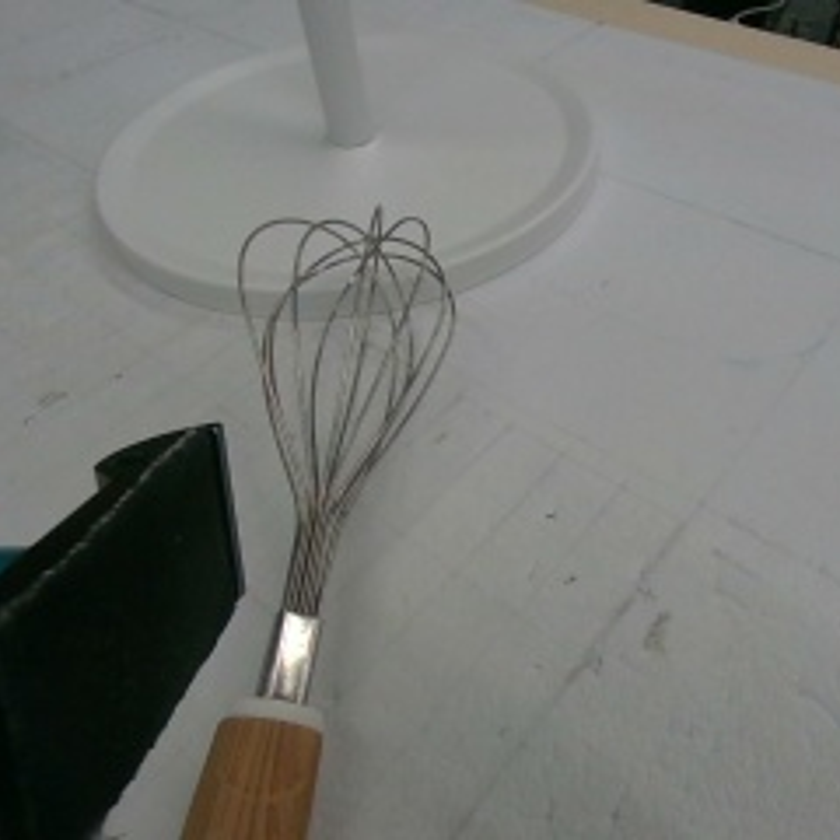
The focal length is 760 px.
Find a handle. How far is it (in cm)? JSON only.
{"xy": [257, 789], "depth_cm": 14.4}
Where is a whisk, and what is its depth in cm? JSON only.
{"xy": [348, 369], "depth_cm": 24.3}
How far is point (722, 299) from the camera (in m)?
0.259
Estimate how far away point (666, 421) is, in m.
0.223
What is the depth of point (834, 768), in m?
0.157
